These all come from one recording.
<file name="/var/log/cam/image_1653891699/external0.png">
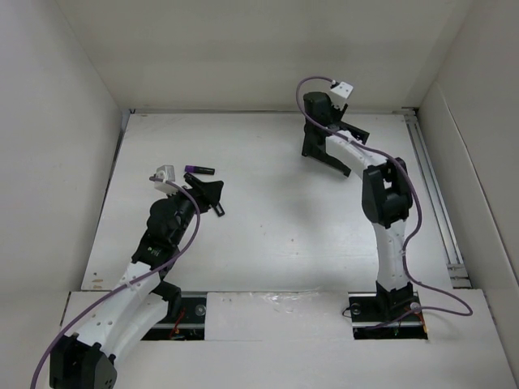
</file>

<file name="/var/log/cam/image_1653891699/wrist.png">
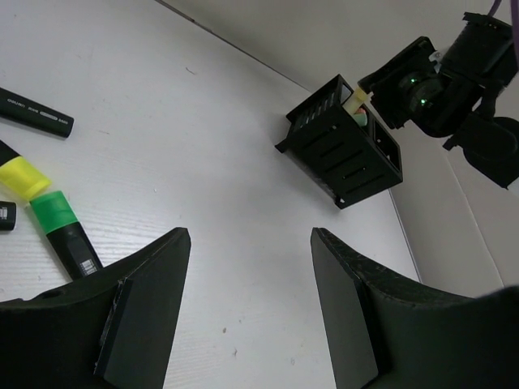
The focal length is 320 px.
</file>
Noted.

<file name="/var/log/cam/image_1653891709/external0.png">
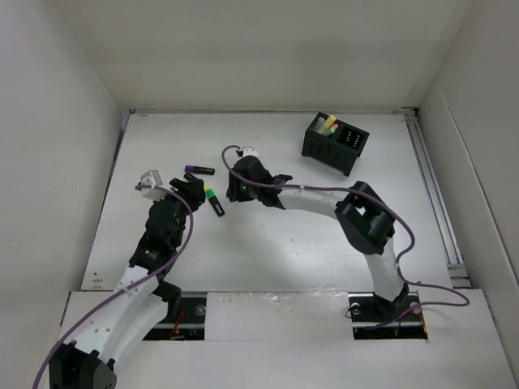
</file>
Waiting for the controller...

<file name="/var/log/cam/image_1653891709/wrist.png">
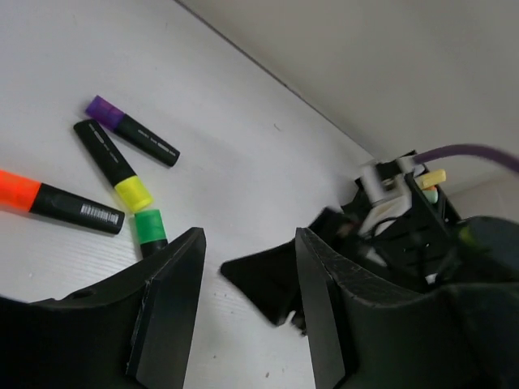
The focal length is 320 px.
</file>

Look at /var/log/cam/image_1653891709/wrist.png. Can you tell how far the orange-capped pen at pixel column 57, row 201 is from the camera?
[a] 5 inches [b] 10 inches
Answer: [b]
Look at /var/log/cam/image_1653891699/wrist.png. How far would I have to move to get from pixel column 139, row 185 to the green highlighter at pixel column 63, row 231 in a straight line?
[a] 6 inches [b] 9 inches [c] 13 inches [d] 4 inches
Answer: [d]
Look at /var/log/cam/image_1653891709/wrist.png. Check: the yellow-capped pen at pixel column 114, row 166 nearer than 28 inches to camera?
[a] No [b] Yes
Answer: [b]
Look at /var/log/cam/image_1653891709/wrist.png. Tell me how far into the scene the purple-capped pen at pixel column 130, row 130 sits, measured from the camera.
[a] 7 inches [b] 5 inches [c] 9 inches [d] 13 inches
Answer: [d]
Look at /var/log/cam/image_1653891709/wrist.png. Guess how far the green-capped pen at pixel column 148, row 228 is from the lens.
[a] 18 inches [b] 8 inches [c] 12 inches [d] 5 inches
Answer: [c]
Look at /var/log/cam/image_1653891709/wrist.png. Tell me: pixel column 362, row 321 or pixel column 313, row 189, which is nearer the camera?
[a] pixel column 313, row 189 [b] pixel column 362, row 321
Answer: [b]
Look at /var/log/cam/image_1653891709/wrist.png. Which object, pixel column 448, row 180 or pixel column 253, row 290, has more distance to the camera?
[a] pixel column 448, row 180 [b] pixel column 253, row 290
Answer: [a]
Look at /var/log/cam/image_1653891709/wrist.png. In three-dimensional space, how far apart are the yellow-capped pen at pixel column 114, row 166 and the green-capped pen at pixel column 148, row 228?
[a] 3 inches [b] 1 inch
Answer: [a]
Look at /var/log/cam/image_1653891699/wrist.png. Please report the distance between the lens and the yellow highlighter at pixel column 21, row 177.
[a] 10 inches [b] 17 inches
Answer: [a]
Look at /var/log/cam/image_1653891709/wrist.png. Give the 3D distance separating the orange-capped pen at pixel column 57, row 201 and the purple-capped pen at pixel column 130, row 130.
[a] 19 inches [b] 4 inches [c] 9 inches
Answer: [b]
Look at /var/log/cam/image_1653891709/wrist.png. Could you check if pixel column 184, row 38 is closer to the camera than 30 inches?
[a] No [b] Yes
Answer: [b]
